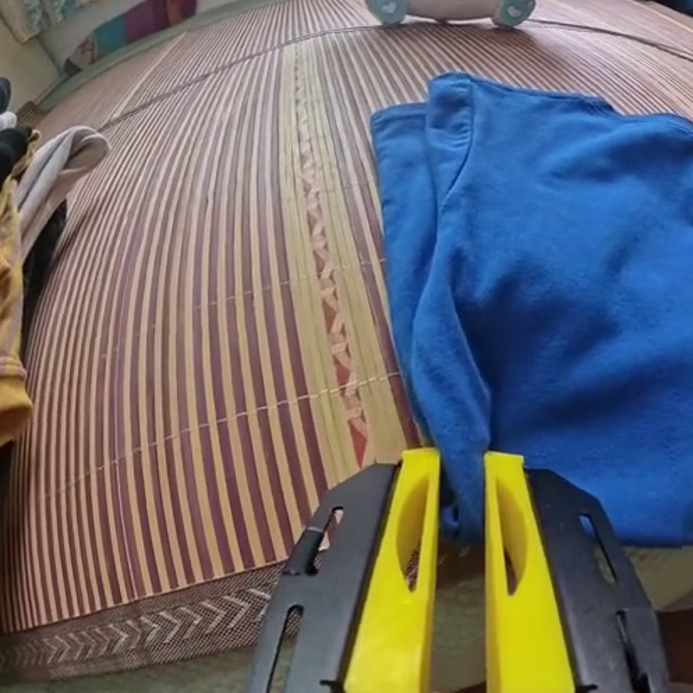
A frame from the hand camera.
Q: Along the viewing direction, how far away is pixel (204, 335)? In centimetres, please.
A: The depth is 25.3 centimetres.
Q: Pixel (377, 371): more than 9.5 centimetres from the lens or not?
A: yes
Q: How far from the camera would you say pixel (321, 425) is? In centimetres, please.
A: Roughly 20.9 centimetres.
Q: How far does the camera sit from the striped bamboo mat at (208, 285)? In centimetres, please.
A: Approximately 27.5 centimetres.
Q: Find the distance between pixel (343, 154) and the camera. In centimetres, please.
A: Its depth is about 32.8 centimetres.
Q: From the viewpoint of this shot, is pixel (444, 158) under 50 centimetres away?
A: yes
